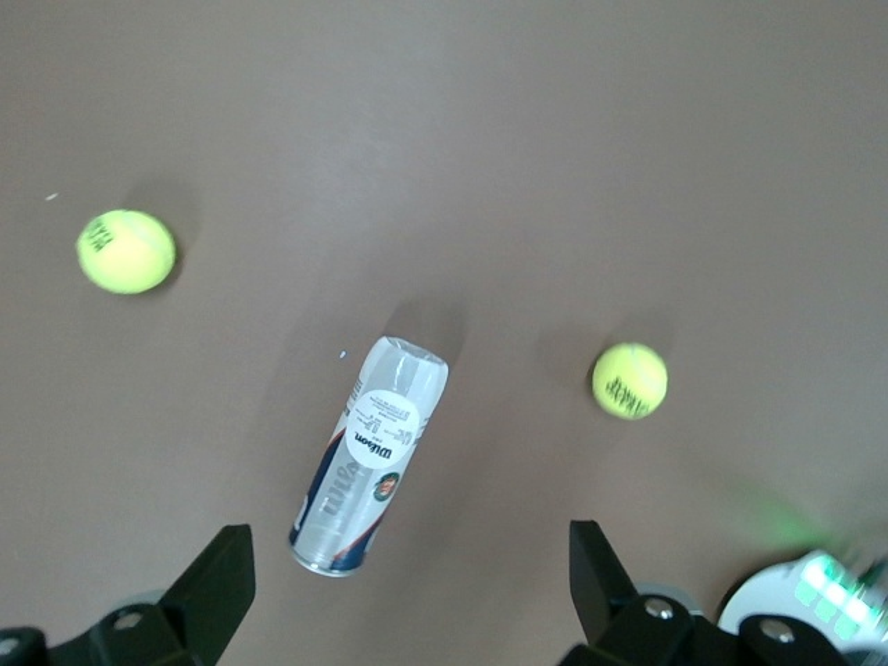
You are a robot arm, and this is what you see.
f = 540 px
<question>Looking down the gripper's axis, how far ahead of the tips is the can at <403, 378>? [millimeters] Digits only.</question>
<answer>294</answer>
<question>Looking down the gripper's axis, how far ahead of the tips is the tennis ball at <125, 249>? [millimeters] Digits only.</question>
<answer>271</answer>
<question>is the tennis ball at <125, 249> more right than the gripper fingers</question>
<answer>no</answer>
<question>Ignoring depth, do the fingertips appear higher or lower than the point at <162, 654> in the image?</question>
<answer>higher</answer>
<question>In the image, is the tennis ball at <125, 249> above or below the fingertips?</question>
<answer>above</answer>
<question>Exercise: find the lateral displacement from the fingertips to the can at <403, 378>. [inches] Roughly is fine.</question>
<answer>left by 1</answer>
